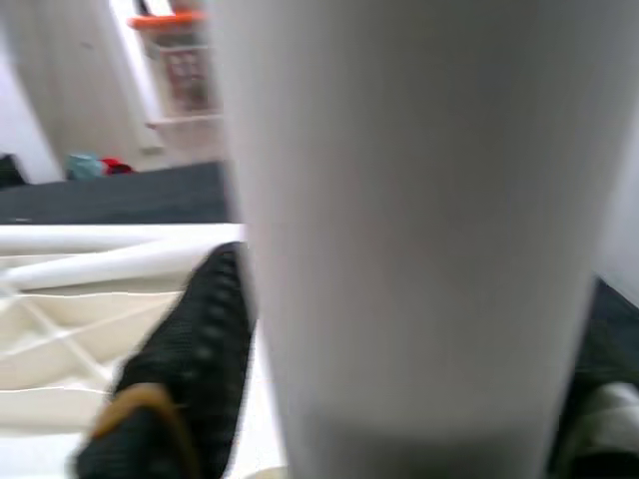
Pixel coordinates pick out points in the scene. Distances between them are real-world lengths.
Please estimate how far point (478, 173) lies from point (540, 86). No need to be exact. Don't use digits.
one centimetre

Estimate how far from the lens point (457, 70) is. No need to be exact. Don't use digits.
four centimetres

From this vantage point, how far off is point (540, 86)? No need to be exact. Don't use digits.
four centimetres

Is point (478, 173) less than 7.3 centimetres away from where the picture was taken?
yes

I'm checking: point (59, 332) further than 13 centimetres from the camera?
yes

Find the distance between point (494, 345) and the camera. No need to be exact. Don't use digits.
five centimetres

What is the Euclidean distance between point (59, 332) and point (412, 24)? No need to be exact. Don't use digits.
thirty-five centimetres

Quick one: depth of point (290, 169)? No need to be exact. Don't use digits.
four centimetres

